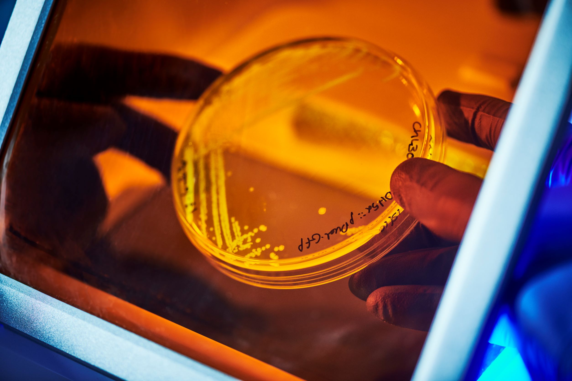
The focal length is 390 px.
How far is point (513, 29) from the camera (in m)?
0.111
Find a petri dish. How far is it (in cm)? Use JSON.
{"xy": [302, 161], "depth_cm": 12.8}
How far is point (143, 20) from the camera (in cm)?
14.6
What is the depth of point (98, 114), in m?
0.146
